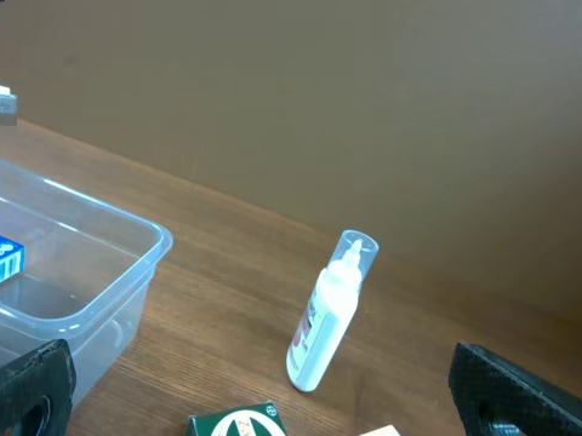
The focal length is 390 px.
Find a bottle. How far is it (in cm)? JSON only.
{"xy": [329, 314], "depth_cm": 29.7}
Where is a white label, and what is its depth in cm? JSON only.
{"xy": [304, 338], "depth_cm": 32.3}
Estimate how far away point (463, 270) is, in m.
0.619
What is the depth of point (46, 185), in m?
0.313
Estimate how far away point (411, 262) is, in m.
0.631
